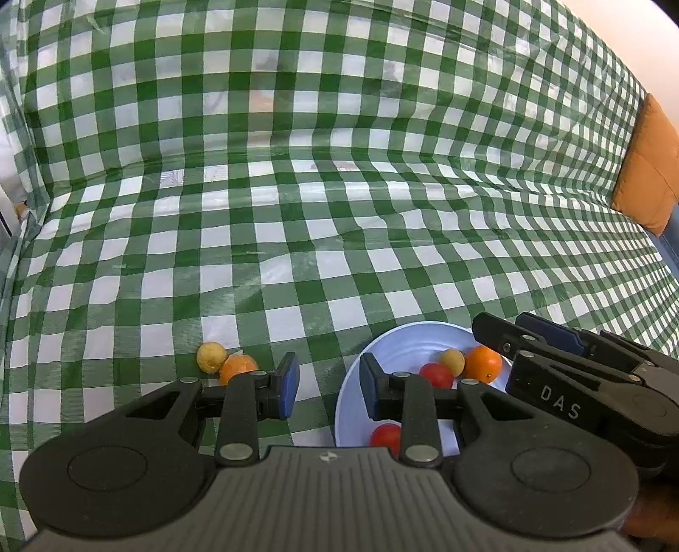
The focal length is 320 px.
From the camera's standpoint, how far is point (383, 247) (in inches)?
14.10

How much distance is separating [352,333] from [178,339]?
160 millimetres

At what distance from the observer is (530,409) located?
0.069 meters

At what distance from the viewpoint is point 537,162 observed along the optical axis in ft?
1.745

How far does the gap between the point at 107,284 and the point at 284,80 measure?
324 mm

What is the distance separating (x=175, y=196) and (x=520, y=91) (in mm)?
592

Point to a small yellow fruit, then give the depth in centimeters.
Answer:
[210,357], 23.9 centimeters

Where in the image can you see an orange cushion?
(647, 166)

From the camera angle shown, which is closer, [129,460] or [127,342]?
[129,460]

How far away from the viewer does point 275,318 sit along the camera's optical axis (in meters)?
0.287

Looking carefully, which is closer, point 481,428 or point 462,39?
point 481,428

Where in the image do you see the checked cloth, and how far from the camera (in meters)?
(322, 238), 0.352 meters

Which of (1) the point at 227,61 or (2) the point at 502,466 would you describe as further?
(1) the point at 227,61

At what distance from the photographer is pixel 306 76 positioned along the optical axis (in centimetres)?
34.9

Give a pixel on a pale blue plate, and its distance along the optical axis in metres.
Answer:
(407, 343), 0.282 metres

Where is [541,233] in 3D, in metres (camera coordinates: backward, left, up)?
(-0.464, -0.372, 0.088)

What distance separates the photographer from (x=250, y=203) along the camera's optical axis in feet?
1.182

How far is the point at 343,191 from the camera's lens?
1.300ft

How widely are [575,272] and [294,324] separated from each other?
475 millimetres

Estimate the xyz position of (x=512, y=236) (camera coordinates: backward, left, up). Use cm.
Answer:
(-42.8, -28.0, 7.2)

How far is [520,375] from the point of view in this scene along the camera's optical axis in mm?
112
